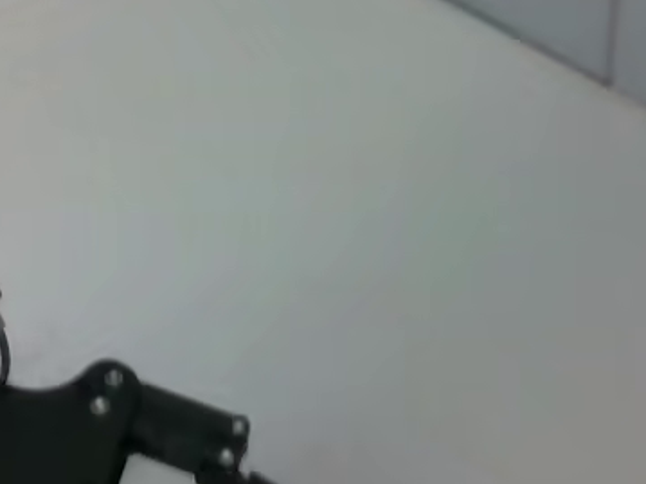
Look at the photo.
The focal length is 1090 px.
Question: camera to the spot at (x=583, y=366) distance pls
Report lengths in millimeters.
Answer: 479 mm

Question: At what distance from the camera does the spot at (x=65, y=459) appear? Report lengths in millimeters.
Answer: 330 mm

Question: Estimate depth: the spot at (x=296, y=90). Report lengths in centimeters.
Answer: 65.3 cm

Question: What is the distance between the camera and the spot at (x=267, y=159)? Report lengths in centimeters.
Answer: 60.8 cm

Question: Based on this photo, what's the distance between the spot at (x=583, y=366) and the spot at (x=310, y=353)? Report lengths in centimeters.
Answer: 12.1 cm

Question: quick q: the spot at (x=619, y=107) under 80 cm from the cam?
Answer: yes

